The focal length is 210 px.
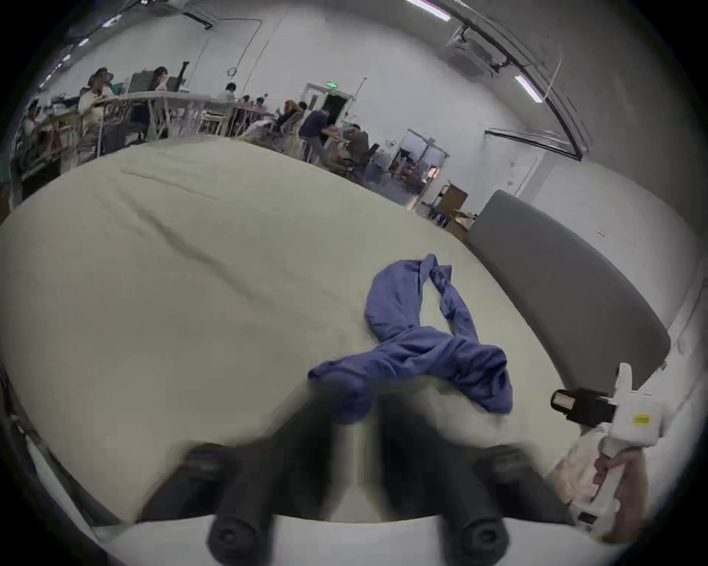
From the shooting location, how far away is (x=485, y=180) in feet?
20.46

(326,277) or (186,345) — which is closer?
(186,345)

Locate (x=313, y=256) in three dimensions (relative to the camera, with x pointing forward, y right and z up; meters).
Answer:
(0.387, -0.077, 0.051)

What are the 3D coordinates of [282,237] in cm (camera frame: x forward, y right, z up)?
(38.5, -13.9, 8.9)

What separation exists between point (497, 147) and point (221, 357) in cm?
900.6

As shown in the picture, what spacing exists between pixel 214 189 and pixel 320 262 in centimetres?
33.9

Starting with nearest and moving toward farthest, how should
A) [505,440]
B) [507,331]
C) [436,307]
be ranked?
[505,440]
[436,307]
[507,331]

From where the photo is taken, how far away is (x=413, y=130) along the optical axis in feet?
17.64

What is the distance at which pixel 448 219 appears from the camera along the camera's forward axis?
5002mm

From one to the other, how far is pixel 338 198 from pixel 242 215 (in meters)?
0.46

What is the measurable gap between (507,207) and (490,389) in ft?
4.27

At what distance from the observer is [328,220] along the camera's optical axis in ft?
1.78

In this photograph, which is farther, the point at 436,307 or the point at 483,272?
the point at 483,272

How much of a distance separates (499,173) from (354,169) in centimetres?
608.0

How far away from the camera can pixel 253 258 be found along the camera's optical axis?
30.6cm

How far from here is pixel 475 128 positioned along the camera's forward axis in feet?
16.78

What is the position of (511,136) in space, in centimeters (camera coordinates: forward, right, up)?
(411.3, 476.1, 448.2)

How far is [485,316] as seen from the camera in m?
0.57

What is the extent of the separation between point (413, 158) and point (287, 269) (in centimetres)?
732.3

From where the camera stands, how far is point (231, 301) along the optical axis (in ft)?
0.76

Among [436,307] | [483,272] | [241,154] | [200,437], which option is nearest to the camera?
[200,437]

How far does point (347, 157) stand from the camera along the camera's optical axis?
3.68m

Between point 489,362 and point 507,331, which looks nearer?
point 489,362
